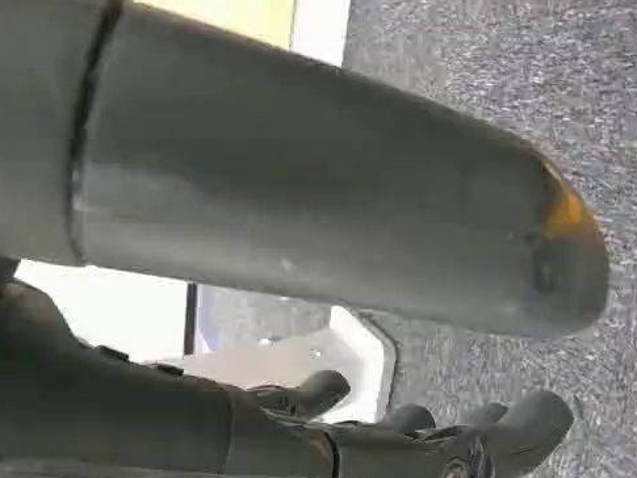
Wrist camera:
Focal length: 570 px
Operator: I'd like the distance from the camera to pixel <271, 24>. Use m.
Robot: It's 1.247 m away.
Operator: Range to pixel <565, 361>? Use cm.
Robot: It's roughly 65.9 cm from the lens.
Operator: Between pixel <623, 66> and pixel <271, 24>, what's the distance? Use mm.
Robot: My estimate is 824 mm.
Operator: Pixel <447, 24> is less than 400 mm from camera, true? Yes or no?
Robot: no
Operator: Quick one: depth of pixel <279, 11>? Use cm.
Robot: 124.6 cm from the camera.
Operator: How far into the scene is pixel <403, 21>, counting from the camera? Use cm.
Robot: 101.0 cm or so.
